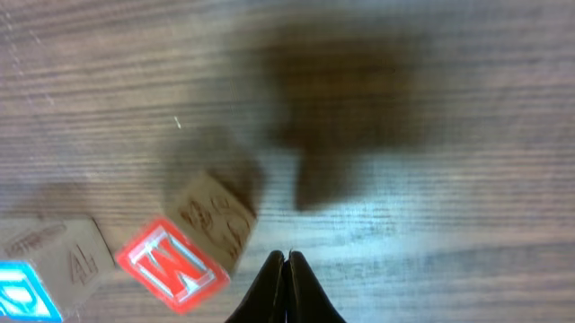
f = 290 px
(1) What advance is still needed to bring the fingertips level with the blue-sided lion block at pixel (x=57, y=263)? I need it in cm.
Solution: 1.6 centimetres.
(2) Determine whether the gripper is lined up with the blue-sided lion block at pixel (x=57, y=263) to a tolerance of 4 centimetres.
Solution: Nope.
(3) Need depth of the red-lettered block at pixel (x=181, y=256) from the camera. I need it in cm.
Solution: 9.4 centimetres.
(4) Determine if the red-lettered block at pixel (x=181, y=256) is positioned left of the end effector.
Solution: Yep.
